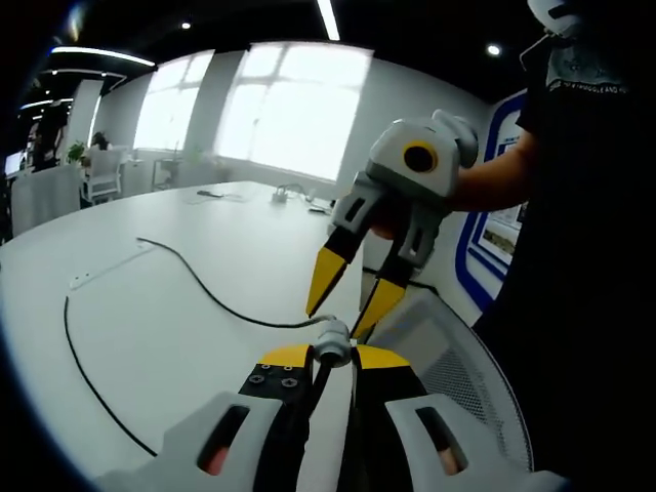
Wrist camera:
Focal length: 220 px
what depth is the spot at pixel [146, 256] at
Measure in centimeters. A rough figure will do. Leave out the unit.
41
